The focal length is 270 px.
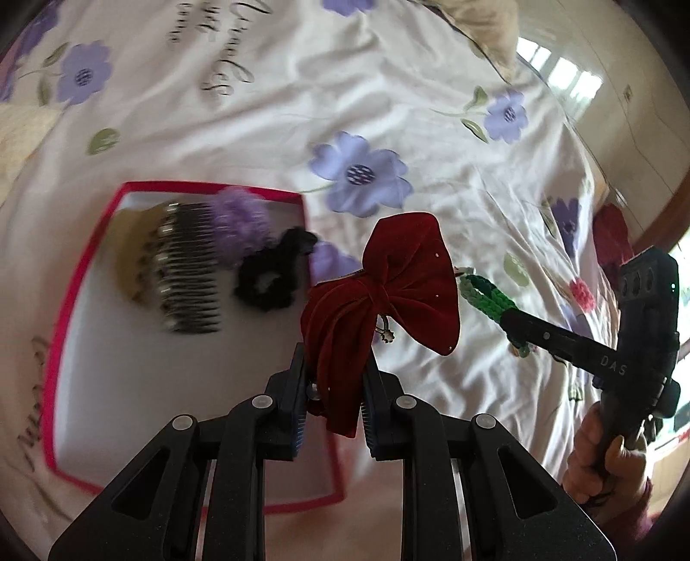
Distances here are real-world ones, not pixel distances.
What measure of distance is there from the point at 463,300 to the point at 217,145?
367 mm

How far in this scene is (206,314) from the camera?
0.185m

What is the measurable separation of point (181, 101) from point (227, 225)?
0.881ft

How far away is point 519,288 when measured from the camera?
33.9cm

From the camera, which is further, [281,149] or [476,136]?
[476,136]

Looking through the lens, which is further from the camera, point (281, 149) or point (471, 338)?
point (281, 149)

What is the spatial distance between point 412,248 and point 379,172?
0.287m

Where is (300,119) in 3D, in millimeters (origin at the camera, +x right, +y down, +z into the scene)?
(-50, -250, 349)

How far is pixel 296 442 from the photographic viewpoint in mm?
69

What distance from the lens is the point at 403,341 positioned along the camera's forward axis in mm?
239

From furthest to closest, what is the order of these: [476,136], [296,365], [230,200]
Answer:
[476,136] > [230,200] > [296,365]

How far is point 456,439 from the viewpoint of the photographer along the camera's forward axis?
62 millimetres

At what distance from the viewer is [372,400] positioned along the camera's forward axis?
0.080 metres

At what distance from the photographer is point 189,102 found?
11.21 inches

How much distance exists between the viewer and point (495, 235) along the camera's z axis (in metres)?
0.388

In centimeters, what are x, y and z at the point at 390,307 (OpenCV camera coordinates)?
(2.7, 1.1, 12.1)

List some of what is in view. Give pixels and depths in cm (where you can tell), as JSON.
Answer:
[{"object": "red velvet bow", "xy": [388, 276], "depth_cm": 12.3}, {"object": "red-rimmed white box", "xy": [69, 311]}, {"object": "comb", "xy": [186, 272], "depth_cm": 17.8}, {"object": "black scrunchie", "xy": [272, 276], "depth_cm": 21.1}, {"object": "bracelet", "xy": [487, 298]}, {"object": "purple scrunchie", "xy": [242, 220], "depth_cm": 22.5}]

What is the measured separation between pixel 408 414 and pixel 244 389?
14.0cm
